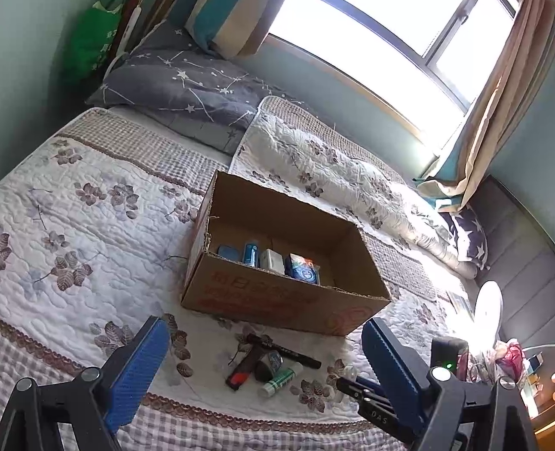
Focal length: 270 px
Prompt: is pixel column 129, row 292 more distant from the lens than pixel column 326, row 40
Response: No

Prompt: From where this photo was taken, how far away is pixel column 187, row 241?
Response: Roughly 45cm.

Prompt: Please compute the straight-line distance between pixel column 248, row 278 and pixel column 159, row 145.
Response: Looks like 49cm.

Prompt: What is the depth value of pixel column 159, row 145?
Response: Its depth is about 62cm.

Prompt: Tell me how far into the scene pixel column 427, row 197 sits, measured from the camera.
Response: 129cm from the camera.

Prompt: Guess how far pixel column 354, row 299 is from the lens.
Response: Around 38cm.

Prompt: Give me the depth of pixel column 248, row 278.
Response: That's 32cm.

